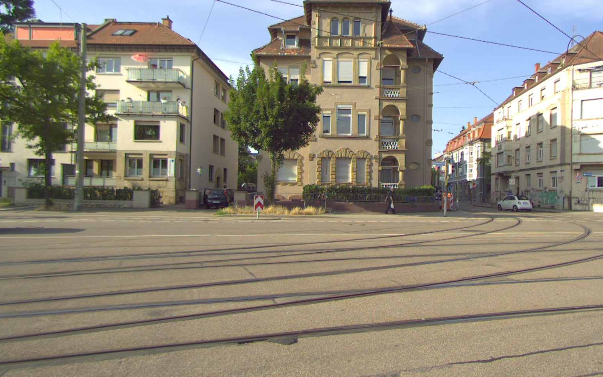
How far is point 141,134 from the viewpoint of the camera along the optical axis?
3205cm

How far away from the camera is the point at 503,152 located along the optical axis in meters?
51.7

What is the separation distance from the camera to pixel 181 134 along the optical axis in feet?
109

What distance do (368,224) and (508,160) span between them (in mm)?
45493

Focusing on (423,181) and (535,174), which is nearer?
(423,181)

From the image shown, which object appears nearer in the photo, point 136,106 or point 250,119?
point 250,119

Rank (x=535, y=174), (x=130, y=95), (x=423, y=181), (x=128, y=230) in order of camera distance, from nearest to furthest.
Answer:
1. (x=128, y=230)
2. (x=423, y=181)
3. (x=130, y=95)
4. (x=535, y=174)

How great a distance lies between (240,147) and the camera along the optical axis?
58091 millimetres

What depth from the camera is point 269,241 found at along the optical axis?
1002 cm

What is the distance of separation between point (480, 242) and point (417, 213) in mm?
11720

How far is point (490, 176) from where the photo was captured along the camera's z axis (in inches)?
2316

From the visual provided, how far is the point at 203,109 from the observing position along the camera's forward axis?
37528 mm

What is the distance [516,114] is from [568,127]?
501 inches

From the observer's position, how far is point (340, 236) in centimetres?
1134

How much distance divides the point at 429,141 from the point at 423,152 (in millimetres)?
1039

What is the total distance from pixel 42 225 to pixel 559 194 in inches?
1692

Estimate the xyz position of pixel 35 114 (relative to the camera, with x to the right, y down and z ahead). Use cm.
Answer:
(-1616, -438, 2451)

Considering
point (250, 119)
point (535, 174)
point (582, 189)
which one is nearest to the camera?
point (250, 119)

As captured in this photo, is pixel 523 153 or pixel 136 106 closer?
pixel 136 106

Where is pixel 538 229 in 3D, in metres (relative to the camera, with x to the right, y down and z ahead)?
(8.88, 1.48, 13.76)

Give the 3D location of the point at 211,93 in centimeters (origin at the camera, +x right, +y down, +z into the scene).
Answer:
(-913, -930, 3977)

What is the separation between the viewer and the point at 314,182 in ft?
89.2

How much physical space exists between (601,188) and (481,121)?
33472 mm
